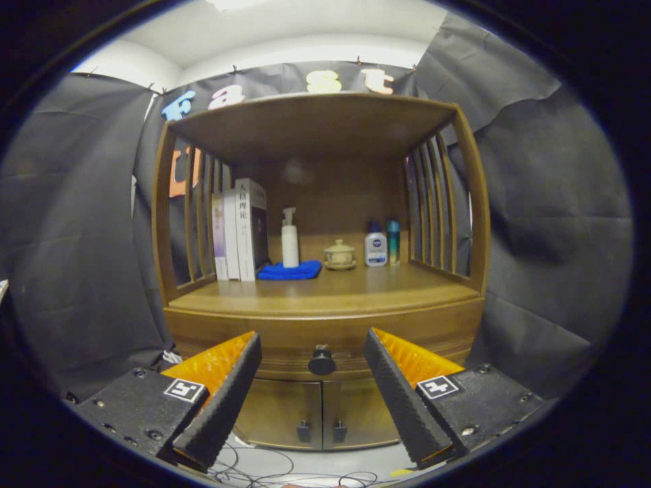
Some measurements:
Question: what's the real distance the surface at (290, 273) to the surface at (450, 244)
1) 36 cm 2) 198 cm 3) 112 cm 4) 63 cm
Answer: 1) 36 cm

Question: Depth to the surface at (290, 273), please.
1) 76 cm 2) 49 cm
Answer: 2) 49 cm

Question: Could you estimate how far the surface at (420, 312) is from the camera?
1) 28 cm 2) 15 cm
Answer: 1) 28 cm

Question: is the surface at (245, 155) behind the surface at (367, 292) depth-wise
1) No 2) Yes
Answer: 2) Yes

